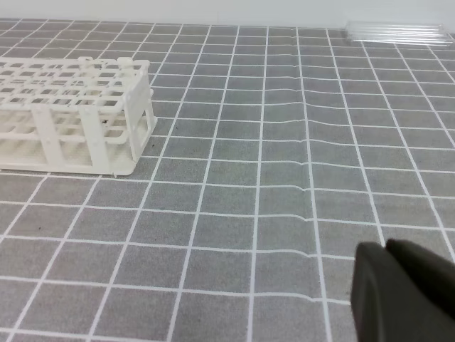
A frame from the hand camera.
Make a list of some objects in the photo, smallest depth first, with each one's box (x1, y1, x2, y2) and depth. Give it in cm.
- white plastic test tube rack: [0, 58, 156, 175]; 34.0 cm
- clear plastic tray: [346, 21, 454, 46]; 64.2 cm

